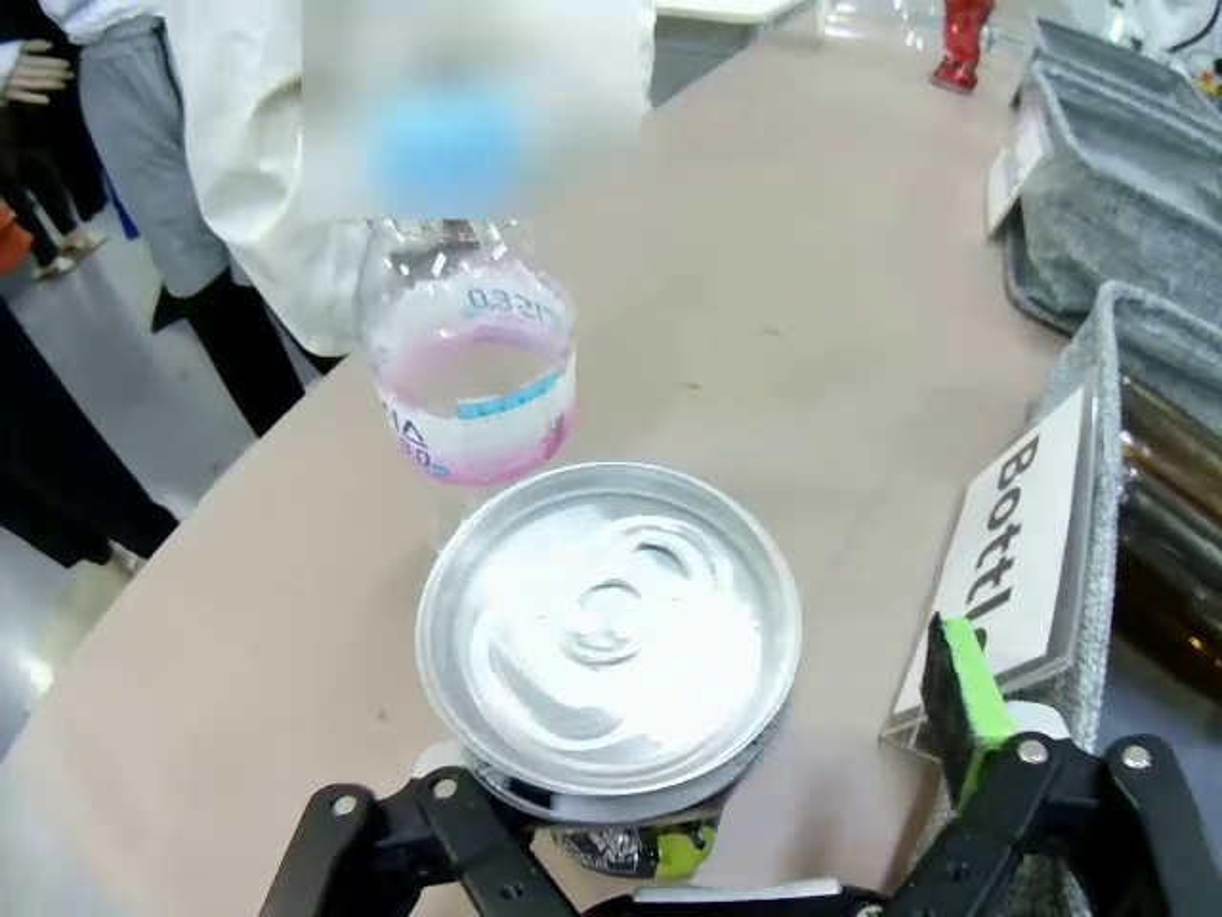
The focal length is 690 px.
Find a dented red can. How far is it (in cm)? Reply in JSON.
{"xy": [963, 42], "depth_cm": 56.5}
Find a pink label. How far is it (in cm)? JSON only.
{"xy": [472, 362], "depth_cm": 15.8}
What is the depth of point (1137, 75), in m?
0.580
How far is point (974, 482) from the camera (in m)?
0.264
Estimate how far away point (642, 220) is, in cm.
41.5
